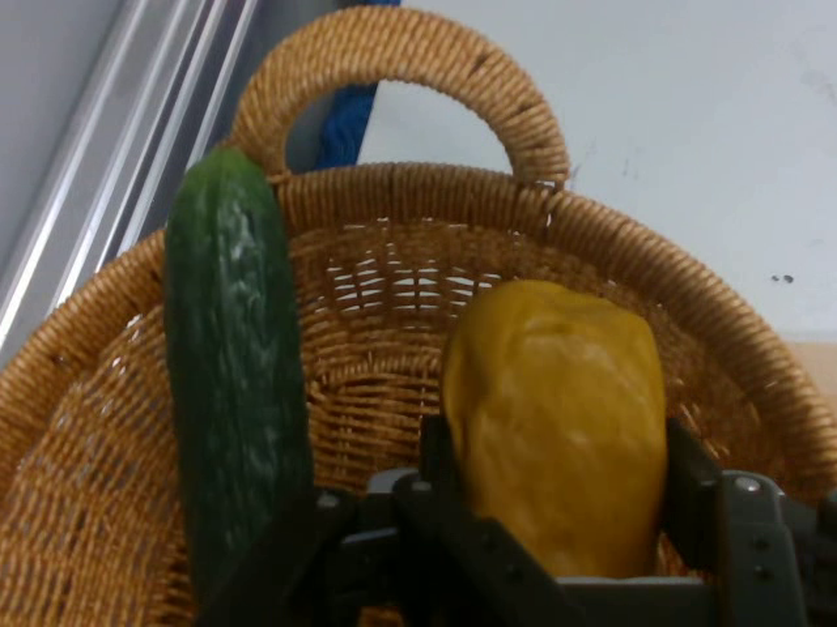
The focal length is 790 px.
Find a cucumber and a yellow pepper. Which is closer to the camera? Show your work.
Cucumber: pixel (233, 359), depth ≈ 21.2 cm
Yellow pepper: pixel (553, 397), depth ≈ 15.3 cm
Depths: 15.3 < 21.2
Closer to the camera: yellow pepper
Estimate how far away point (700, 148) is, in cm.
34.6
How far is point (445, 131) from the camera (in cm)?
38.2
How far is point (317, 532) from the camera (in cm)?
12.1
